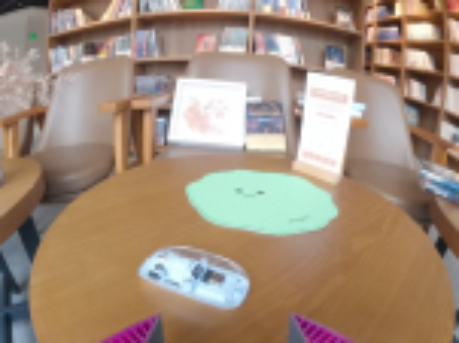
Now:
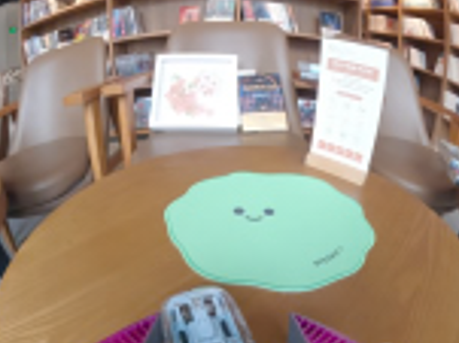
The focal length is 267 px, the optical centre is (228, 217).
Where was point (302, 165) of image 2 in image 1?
[290, 168]
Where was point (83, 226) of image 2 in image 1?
[124, 193]
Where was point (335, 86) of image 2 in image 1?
[316, 108]
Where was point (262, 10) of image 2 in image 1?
[273, 42]
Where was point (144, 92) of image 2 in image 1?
[163, 112]
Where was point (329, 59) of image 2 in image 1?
[312, 88]
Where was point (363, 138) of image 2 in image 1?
[335, 147]
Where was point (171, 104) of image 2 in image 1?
[187, 122]
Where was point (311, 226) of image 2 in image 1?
[290, 202]
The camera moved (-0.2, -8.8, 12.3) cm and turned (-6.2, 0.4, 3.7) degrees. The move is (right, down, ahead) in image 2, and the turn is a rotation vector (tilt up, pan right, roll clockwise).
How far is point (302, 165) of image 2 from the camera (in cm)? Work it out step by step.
In image 1: (290, 168)
Lens distortion: small
Corrected for the turn = (290, 168) rotated by (6.2, -0.4, -3.7) degrees = (285, 134)
Disparity in y = 134 - 165 = -31 px
Pixels from centre = 134 - 217 = -83 px
Depth = (focal length * move down - pixels from centre * move ahead) / disparity = (267 * (-8.8) - (-83) * 12.3) / (-31) = (-2349.6 - (-1020.9)) / (-31) = -1328.7 / (-31) = 42.9 cm
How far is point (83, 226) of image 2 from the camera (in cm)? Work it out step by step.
In image 1: (124, 193)
Lens distortion: too large to triangulate
Depth by eye ~ 30.4 cm
